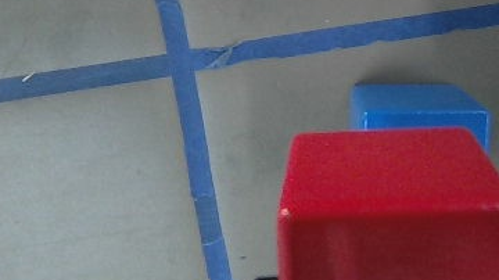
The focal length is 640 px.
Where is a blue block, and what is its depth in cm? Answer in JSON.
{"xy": [423, 112], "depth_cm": 24.1}
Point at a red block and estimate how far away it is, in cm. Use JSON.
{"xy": [398, 264], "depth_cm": 13.4}
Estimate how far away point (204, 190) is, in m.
0.290
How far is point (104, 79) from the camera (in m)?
0.277
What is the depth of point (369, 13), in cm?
28.0
